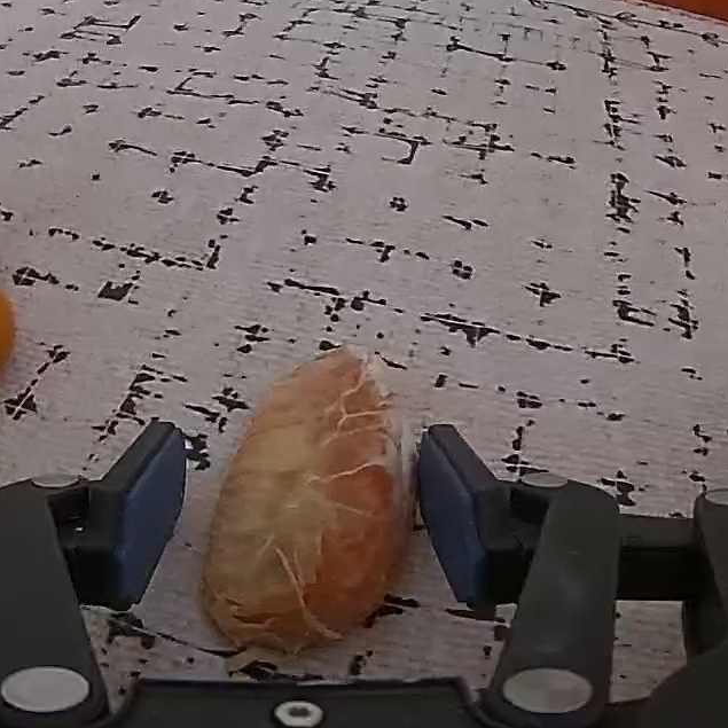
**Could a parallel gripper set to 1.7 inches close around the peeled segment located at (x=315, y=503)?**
yes

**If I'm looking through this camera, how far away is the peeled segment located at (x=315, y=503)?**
The depth of the peeled segment located at (x=315, y=503) is 5 inches.

